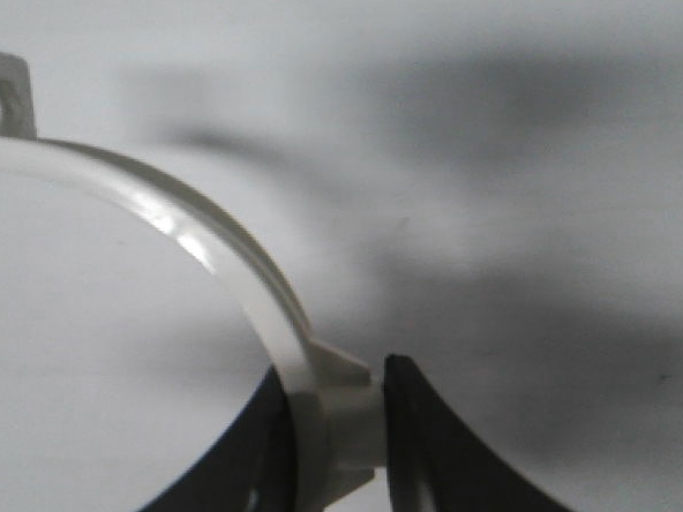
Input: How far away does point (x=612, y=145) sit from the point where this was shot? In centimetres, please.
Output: 15.7
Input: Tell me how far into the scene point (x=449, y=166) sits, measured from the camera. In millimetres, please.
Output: 159
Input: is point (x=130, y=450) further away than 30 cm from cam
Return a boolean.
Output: False
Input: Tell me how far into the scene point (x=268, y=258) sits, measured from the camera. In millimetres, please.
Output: 107
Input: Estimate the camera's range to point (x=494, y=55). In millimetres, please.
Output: 152
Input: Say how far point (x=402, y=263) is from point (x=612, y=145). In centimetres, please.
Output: 6.6
